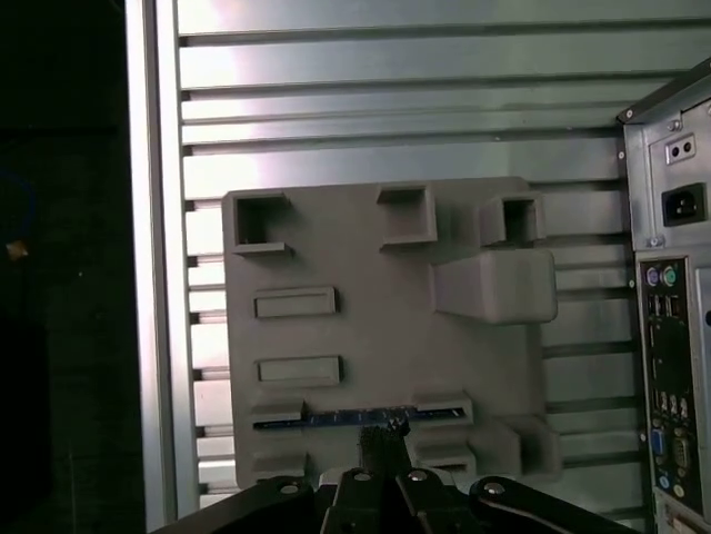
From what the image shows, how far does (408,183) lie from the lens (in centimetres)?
27.0

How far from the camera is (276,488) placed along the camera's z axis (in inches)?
4.35

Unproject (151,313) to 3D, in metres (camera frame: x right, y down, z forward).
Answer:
(-0.141, 0.028, 0.306)

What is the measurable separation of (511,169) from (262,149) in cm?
18.0

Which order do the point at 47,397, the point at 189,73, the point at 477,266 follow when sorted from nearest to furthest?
1. the point at 477,266
2. the point at 189,73
3. the point at 47,397

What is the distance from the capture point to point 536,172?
0.318 m

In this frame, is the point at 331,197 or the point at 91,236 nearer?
the point at 331,197

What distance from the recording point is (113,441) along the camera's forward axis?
1.077 m

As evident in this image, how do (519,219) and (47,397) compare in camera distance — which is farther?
(47,397)

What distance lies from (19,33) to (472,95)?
1.313 metres

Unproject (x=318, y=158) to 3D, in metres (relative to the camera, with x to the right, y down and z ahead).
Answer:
(-0.025, -0.081, 0.312)

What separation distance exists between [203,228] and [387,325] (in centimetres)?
14.5

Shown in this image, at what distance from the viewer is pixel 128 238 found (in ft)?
3.594

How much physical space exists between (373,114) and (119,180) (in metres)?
0.996

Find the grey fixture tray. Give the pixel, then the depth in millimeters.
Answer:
(367, 300), 304 millimeters

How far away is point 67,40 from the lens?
1.110m

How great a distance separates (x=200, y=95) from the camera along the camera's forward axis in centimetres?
31.5

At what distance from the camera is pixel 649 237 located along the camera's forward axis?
1.005 feet
